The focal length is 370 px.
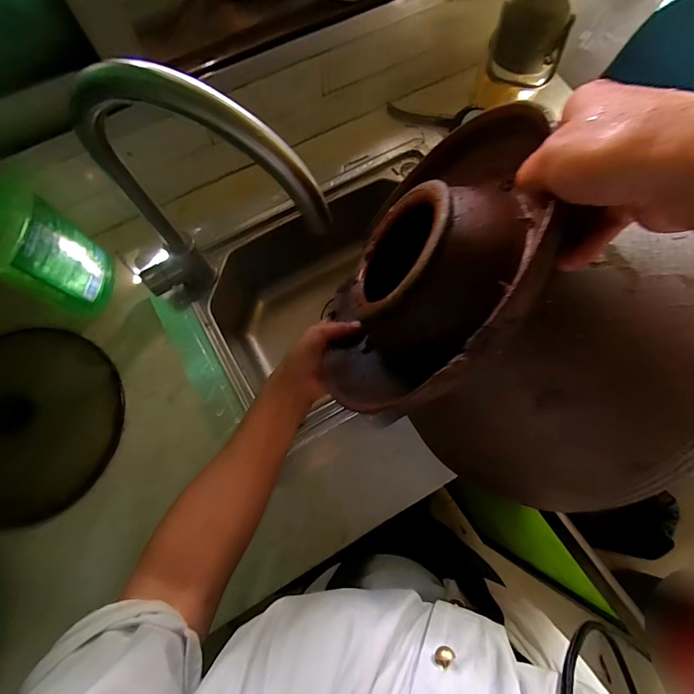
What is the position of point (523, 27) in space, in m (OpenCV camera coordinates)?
(0.244, -0.440, 0.509)

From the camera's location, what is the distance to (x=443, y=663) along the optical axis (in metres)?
0.209

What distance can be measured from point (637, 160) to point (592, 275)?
0.105m

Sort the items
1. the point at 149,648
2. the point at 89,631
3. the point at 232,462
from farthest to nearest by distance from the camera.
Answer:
the point at 232,462
the point at 89,631
the point at 149,648

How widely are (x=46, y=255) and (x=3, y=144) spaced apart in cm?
13.1

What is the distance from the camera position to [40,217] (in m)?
0.411

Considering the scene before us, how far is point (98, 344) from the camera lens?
0.527 meters

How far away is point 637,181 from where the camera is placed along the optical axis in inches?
5.96

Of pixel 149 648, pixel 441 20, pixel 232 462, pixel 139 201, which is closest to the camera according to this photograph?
pixel 149 648

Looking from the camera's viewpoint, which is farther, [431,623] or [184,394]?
[184,394]

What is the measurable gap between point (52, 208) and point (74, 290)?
0.100 meters

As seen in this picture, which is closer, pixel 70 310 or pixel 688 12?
pixel 70 310

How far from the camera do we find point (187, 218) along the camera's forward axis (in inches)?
22.96

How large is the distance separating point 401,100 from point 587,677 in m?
0.829

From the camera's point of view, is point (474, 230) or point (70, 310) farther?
point (70, 310)

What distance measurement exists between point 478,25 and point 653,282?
57.7cm

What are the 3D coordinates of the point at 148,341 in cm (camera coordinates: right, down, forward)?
(-28.7, -0.8, 53.4)

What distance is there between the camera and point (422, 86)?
0.653 metres

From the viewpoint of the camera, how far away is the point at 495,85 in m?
0.569

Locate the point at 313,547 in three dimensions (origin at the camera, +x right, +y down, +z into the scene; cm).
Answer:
(-4.3, 25.6, 47.1)

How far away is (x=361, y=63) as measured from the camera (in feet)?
1.836

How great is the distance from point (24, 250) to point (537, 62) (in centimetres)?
71.4

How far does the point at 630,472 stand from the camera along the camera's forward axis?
10.19 inches
